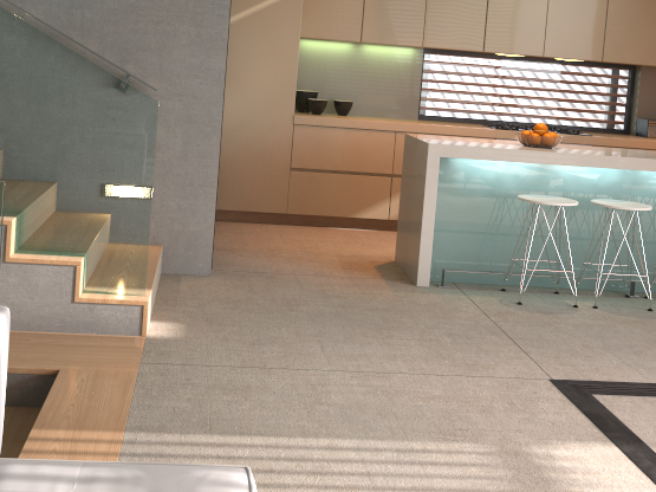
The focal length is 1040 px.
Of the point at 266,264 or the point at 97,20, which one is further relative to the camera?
the point at 266,264

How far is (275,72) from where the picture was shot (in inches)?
326

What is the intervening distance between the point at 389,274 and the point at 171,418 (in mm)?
3092

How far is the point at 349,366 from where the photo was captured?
190 inches

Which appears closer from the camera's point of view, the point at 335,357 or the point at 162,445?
the point at 162,445

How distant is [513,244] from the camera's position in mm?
6812

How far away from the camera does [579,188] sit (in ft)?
22.3

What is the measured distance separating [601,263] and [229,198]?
10.00 ft

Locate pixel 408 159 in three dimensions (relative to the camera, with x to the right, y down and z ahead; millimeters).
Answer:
(547, -590, 7075)

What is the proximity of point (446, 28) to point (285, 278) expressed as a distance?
10.3 ft

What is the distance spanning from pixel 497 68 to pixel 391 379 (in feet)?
17.1

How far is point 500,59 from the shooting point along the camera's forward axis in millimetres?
9246

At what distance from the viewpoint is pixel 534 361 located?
514 cm

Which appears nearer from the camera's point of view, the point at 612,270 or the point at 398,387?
the point at 398,387

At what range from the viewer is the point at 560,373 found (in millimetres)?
4973

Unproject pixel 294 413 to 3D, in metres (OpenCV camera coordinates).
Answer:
(-0.13, 0.64, 4.16)

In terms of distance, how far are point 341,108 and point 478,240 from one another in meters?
2.47

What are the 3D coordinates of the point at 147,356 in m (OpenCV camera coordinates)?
(-0.80, 0.48, 4.73)

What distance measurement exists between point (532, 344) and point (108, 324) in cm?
213

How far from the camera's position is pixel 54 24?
6.08 m

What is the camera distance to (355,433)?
3.99m

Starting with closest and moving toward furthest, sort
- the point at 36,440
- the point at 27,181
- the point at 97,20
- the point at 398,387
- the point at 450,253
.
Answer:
the point at 36,440 < the point at 398,387 < the point at 27,181 < the point at 97,20 < the point at 450,253

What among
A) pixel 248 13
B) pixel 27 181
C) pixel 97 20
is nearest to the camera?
pixel 27 181
